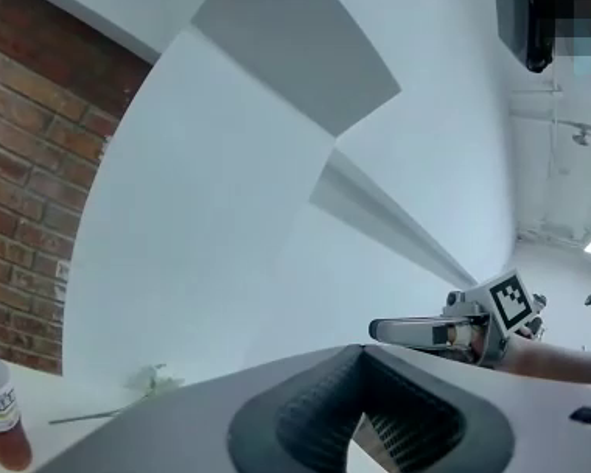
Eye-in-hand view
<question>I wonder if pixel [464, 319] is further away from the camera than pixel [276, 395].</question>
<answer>yes</answer>
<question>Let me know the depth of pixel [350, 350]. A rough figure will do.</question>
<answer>around 96 mm</answer>
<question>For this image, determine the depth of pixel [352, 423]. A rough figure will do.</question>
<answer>around 88 mm</answer>
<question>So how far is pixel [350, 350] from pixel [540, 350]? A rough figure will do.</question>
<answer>around 302 mm</answer>
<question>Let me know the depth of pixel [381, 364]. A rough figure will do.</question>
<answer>around 83 mm</answer>
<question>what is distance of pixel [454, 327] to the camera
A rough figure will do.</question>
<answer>around 206 mm</answer>
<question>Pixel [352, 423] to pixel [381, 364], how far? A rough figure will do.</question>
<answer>around 35 mm</answer>
